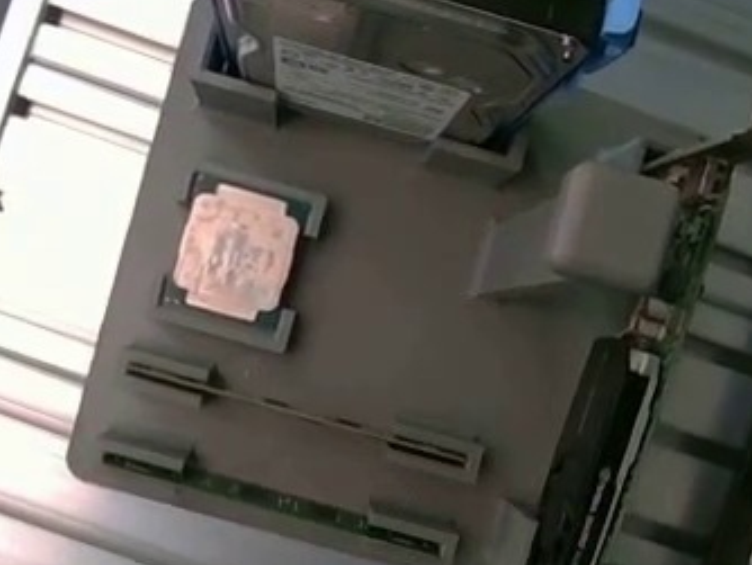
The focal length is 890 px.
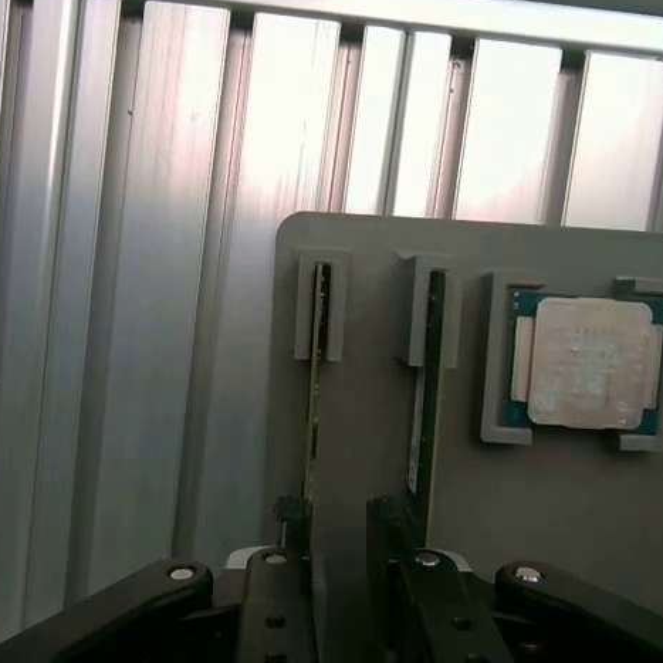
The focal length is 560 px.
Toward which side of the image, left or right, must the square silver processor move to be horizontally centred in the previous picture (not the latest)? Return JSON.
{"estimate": "right"}
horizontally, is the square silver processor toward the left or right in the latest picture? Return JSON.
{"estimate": "right"}
